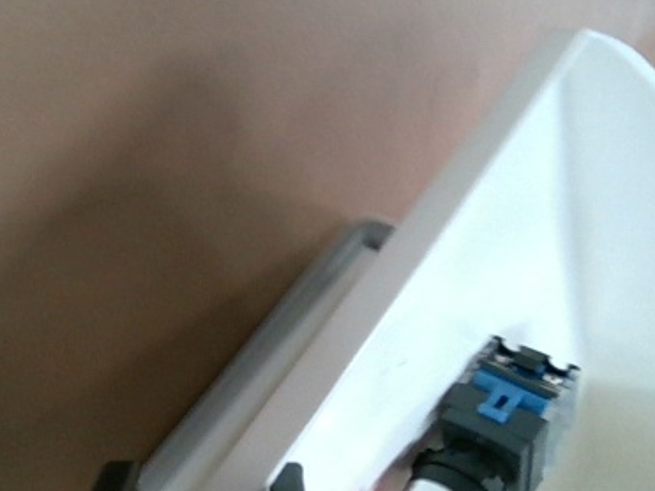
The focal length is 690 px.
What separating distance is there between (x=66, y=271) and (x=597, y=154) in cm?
20.9

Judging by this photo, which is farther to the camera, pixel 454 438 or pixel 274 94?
pixel 274 94

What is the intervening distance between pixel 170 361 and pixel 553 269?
0.186 meters

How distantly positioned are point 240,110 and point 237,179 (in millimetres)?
35

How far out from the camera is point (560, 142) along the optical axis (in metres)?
0.247

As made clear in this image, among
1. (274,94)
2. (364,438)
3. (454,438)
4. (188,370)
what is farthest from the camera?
(188,370)

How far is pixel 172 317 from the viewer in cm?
33.3

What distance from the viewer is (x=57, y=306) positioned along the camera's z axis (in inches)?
10.93

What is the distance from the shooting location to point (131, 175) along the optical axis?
0.930 feet

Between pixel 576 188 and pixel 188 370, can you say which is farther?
pixel 188 370

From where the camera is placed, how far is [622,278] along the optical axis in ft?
1.003

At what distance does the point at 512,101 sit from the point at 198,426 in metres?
0.230

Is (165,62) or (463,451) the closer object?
(463,451)

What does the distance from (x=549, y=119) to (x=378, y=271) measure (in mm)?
91

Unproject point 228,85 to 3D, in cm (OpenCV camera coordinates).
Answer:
(-4.5, -7.3, 30.8)

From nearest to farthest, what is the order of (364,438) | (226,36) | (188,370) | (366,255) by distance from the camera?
(364,438)
(226,36)
(188,370)
(366,255)

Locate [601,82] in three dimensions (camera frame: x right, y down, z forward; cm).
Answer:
(8.6, -5.2, 22.9)

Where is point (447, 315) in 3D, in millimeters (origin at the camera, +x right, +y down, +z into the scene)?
(42, 25, 251)

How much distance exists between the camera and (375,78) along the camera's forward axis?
391mm

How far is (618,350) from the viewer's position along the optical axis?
338 mm

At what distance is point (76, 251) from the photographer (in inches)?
10.83

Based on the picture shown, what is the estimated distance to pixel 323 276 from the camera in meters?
0.394

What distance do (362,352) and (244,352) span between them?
0.706 ft
